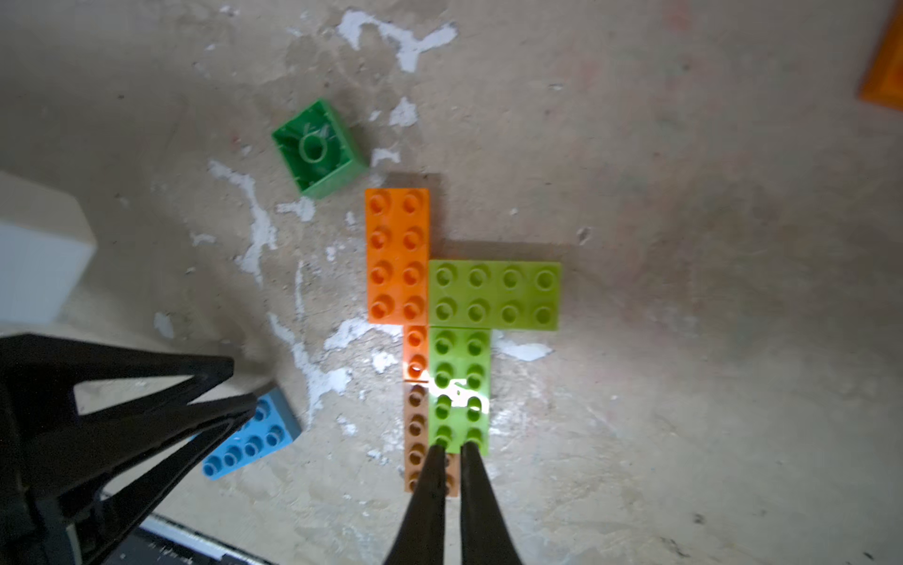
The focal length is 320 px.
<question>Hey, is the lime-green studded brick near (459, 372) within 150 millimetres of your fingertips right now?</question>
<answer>Yes</answer>
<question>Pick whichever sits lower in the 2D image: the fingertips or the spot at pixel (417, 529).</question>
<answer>The spot at pixel (417, 529)</answer>
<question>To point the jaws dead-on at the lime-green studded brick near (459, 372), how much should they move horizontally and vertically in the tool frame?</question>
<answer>4 millimetres to the right; 23 millimetres down</answer>
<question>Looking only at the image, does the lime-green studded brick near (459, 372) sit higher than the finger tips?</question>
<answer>Yes</answer>
